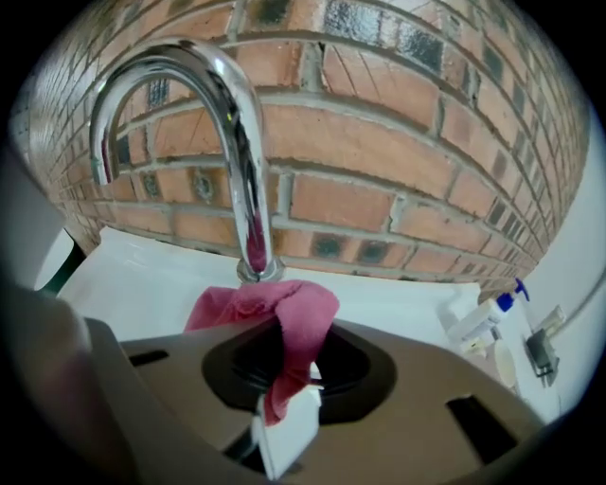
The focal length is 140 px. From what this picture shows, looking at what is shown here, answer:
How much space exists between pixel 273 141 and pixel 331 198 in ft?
0.264

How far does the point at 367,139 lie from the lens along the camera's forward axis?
107 mm

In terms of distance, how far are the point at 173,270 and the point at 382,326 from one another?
355 millimetres

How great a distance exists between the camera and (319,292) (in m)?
0.096

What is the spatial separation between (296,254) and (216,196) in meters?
0.127

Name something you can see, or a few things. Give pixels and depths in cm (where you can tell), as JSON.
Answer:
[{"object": "red brick wall", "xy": [398, 142], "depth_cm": 10.4}, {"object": "crumpled pink cloth", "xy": [270, 313], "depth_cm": 9.0}, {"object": "white sink", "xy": [133, 275]}, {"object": "curved chrome faucet", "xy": [238, 142], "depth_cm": 5.1}]

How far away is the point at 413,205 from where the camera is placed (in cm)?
14.0

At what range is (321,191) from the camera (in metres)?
0.142

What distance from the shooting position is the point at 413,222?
154 mm

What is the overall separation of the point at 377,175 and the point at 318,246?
0.358ft

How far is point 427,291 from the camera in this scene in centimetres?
22.0

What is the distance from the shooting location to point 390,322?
19.2 centimetres

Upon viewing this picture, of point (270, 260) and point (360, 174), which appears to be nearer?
point (270, 260)

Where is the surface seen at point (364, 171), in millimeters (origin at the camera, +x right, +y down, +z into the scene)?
(60, -67, 126)

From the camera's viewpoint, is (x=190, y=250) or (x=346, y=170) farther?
(x=190, y=250)

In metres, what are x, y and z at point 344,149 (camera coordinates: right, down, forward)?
(0.038, -0.084, 0.115)

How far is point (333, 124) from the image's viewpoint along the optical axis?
10.2 cm

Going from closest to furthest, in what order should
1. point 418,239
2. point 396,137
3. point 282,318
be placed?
point 282,318 < point 396,137 < point 418,239
